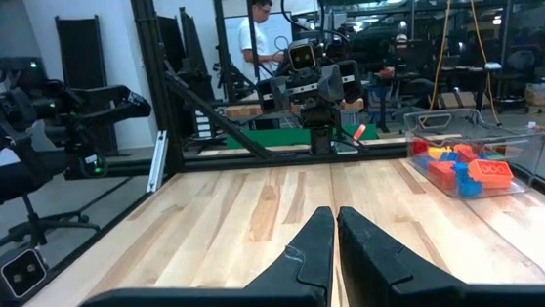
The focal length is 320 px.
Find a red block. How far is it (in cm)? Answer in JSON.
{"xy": [441, 171], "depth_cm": 58.1}
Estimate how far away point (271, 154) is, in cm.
77.7
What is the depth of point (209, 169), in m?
0.79
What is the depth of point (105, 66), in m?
4.18
